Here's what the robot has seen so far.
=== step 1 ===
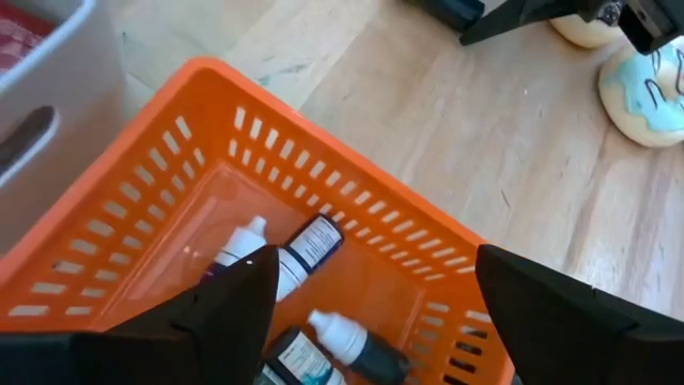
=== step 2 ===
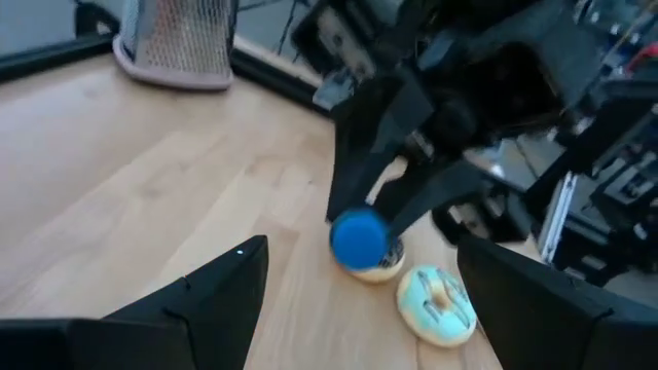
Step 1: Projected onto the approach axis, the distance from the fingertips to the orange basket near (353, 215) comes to forty-four millimetres.
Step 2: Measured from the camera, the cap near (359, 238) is one hundred seven millimetres away.
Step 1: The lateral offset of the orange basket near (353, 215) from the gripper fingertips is seven millimetres to the left.
